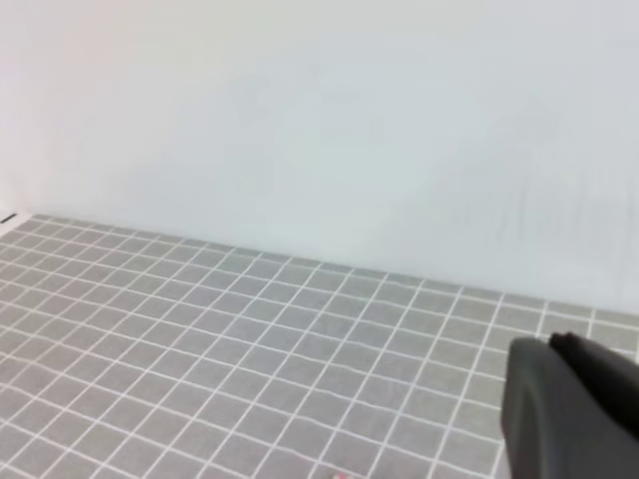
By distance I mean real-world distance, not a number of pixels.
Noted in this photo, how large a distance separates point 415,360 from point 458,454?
117mm

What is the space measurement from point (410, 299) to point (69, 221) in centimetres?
58.5

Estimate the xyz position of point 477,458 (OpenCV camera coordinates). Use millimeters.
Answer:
(138, 164, 498)

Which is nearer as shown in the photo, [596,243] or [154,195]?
[596,243]

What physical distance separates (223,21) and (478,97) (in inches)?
10.70

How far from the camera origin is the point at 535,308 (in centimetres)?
64.4

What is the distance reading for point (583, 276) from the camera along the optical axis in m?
0.606

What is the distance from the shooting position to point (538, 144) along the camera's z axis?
0.552m

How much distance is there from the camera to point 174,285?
774 millimetres

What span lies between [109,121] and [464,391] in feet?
1.792

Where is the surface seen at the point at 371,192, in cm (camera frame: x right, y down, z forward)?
(6.9, -7.1, 66.1)

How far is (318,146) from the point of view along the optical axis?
66.0cm

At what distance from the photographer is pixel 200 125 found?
72.0 cm

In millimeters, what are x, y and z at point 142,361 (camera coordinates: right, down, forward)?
(-179, 113, 655)

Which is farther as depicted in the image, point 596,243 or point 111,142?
point 111,142

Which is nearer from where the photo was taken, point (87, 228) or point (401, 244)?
point (401, 244)

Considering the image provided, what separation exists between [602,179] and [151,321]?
1.638ft

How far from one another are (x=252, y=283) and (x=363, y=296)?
0.477 ft

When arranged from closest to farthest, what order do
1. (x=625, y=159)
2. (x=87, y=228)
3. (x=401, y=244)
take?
(x=625, y=159) < (x=401, y=244) < (x=87, y=228)

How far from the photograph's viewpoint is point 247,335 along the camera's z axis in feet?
2.201

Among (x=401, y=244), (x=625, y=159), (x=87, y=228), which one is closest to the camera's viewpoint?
(x=625, y=159)

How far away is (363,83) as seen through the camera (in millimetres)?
596

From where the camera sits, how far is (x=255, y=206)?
75.1cm
